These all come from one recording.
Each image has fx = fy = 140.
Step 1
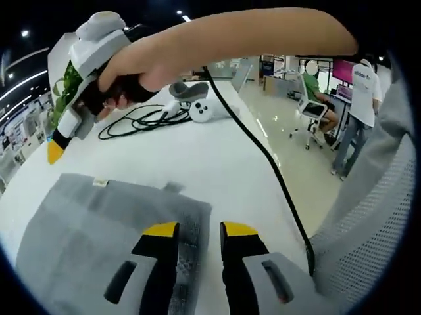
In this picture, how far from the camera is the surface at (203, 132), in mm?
312
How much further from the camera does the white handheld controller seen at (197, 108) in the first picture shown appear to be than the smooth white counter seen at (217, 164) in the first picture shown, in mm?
133
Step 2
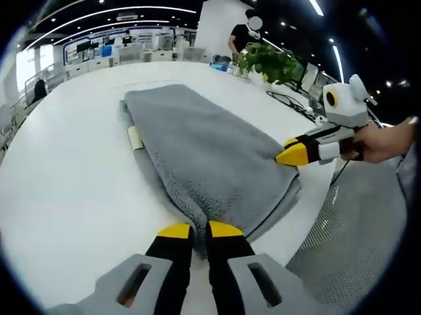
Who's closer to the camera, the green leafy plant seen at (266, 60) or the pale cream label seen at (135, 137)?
pale cream label
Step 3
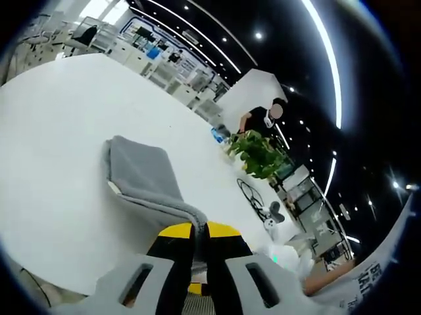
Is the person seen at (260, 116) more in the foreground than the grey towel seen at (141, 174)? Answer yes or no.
no
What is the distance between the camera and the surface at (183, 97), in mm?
2613
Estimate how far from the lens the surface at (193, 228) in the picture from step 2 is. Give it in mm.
108
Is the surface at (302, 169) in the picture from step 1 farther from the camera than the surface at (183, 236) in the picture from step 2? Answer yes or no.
yes
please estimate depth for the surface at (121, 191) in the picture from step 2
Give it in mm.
133
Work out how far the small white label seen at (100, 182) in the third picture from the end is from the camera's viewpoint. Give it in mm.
183
